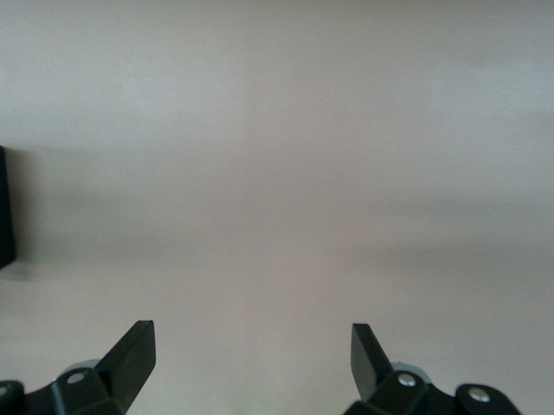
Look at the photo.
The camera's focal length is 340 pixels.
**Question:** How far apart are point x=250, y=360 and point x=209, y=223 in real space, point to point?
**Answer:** 27.7 centimeters

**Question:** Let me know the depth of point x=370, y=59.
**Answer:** 50.4 centimeters

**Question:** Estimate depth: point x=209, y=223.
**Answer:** 58.2 centimeters

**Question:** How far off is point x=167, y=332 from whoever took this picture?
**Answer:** 63.7 centimeters

